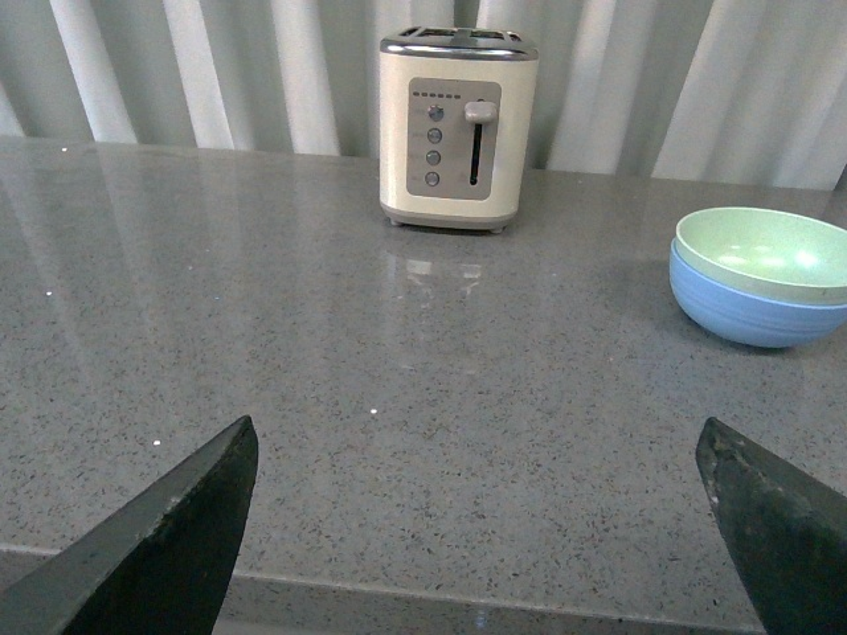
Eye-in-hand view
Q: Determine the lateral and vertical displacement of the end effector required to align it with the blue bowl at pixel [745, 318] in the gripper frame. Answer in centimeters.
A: 22.1 right, then 11.3 down
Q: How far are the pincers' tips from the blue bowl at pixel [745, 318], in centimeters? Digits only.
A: 35.1
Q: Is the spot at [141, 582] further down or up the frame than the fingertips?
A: down
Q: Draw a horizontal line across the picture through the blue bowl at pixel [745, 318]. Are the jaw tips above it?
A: no
